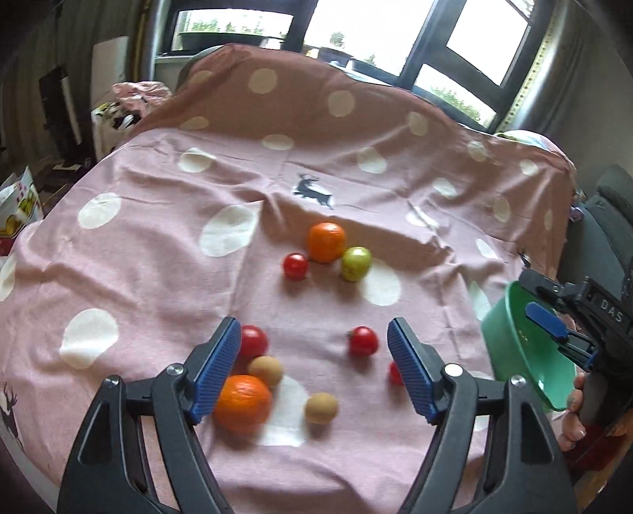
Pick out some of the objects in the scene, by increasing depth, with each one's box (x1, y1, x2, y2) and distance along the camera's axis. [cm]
- orange fruit: [214, 375, 272, 433], 12.6 cm
- small brown round fruit: [305, 393, 339, 425], 14.9 cm
- small brown round fruit: [247, 356, 284, 388], 15.8 cm
- red cherry tomato: [239, 325, 269, 358], 16.8 cm
- red cherry tomato: [389, 361, 404, 386], 19.5 cm
- red cherry tomato: [348, 326, 379, 356], 20.0 cm
- red cherry tomato: [283, 253, 309, 281], 23.7 cm
- pink polka dot cloth: [0, 45, 573, 514], 24.4 cm
- orange fruit: [307, 222, 347, 264], 25.3 cm
- green round fruit: [341, 247, 372, 282], 25.3 cm

